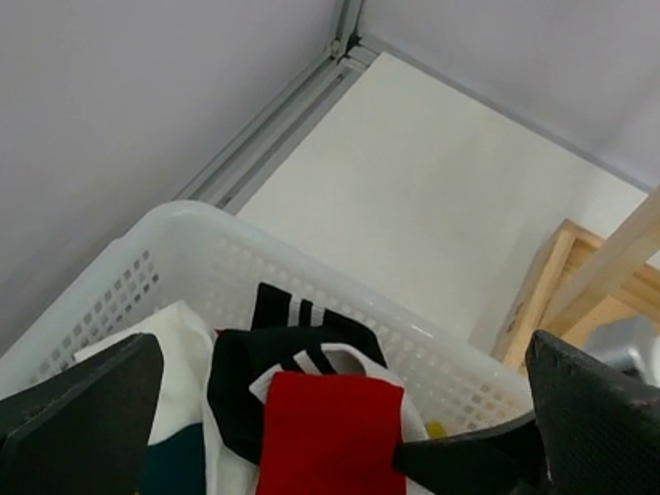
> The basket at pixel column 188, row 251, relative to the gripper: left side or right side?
left
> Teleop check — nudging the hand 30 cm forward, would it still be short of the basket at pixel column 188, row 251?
No
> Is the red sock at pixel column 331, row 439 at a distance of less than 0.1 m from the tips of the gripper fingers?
No
